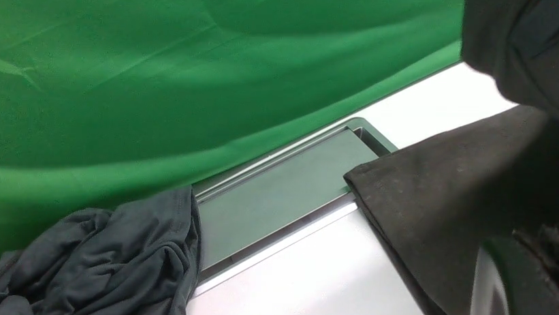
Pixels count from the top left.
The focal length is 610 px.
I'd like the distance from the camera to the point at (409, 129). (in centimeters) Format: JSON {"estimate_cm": 63.2}
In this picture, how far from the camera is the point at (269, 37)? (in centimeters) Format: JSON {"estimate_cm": 59.3}
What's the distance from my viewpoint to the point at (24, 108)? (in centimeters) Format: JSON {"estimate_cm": 52.8}
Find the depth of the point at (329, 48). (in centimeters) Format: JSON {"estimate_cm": 62.7}
